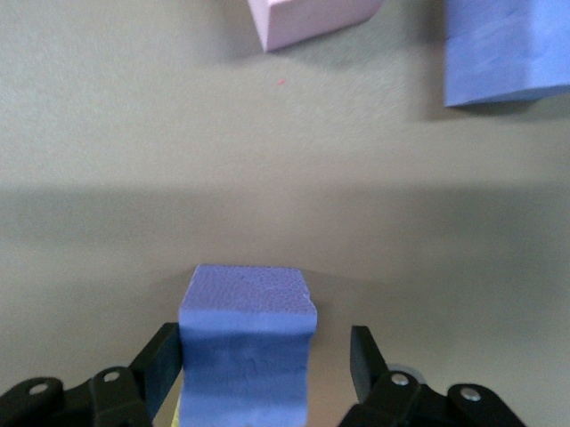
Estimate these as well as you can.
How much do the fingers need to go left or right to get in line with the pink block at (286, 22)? 10 millimeters right.
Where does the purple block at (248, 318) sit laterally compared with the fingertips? 6 millimeters left.
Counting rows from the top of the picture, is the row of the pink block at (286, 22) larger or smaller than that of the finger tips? Smaller.
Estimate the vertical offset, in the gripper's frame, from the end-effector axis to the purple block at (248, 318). 22 millimeters up.
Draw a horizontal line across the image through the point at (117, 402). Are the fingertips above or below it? Above.
